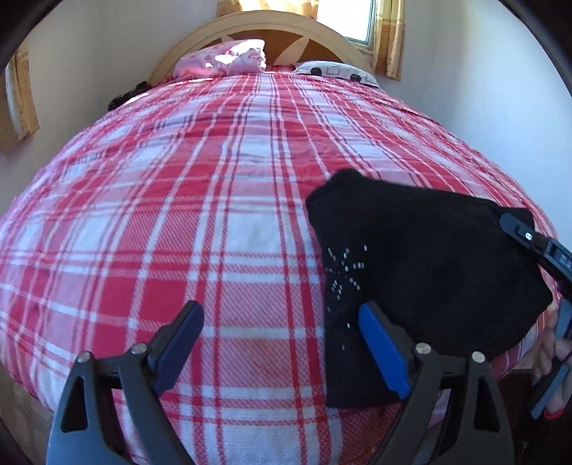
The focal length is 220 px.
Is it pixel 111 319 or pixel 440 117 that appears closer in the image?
pixel 111 319

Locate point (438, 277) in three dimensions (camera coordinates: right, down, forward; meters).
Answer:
(0.097, 0.020, 0.107)

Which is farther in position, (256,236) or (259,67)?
(259,67)

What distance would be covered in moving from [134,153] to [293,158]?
0.253 metres

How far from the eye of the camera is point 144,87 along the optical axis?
1.145m

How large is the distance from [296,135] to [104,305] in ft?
1.098

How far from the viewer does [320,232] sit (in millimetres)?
155

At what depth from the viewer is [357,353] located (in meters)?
0.108

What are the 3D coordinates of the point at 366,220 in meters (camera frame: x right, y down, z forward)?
(0.057, -0.016, 0.137)

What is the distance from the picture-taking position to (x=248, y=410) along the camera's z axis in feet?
0.310

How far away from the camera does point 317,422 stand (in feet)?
0.301

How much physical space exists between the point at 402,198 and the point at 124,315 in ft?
0.718

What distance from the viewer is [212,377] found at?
0.344 ft

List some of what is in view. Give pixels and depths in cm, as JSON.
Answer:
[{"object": "folded black pants", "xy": [422, 264], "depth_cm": 11.6}]

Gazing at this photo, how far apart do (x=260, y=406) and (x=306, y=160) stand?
258mm

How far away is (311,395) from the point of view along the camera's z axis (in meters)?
0.103

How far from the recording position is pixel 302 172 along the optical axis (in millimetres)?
239

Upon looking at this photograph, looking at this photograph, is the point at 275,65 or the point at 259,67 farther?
the point at 275,65
